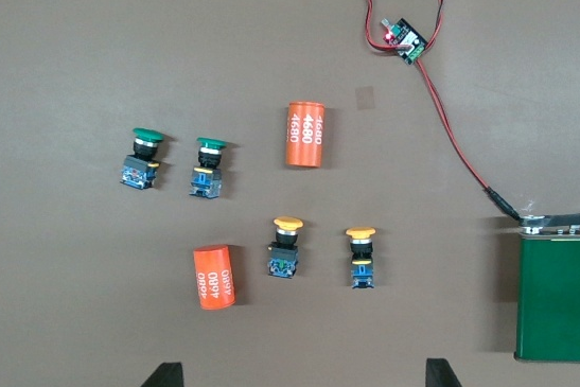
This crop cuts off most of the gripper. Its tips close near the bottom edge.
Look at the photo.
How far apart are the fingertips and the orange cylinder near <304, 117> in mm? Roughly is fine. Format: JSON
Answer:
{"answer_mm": 393}
